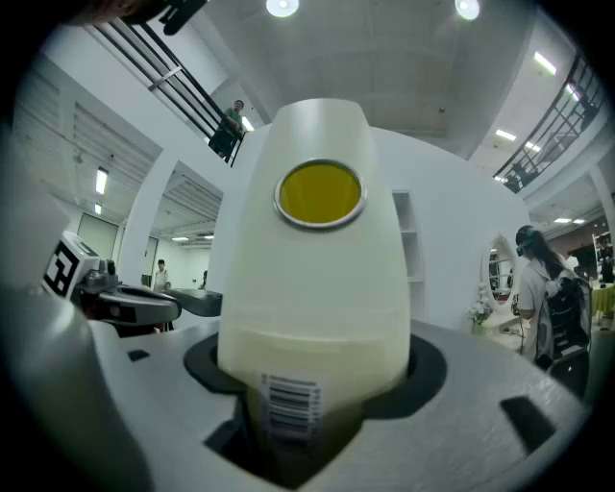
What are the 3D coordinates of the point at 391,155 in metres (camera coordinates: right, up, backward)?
(0.879, 0.923, -1.286)

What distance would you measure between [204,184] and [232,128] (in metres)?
1.356

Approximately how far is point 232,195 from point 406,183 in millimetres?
2104

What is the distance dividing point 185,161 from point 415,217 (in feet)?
7.870

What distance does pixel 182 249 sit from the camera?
483.4 centimetres

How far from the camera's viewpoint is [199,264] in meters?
4.610

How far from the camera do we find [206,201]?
2.198 metres

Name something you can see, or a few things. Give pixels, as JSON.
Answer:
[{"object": "panel", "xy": [316, 280]}]

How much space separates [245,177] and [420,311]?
2.388m

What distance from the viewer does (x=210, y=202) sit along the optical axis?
7.305 feet

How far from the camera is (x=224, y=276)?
1.506 metres

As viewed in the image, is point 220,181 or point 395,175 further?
point 220,181

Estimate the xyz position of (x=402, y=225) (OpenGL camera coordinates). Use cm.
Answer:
(75.1, 13.3, -104.8)

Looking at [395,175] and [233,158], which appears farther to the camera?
[233,158]

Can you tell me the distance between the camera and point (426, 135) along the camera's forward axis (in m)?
3.088

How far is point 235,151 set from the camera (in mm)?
2184

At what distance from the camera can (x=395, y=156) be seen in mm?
1270

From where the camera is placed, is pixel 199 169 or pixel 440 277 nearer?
pixel 440 277
